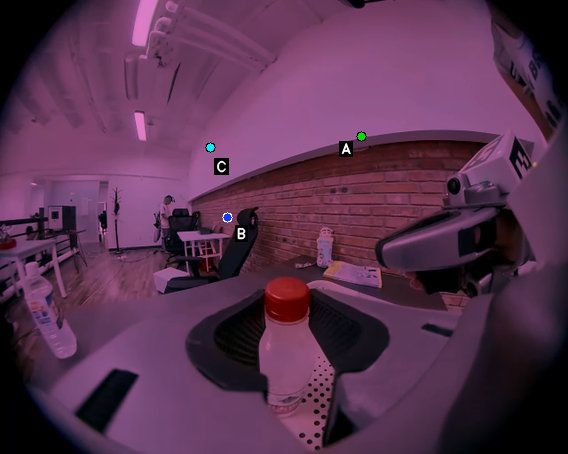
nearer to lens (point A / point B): point A
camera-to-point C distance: 204cm
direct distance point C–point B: 143cm
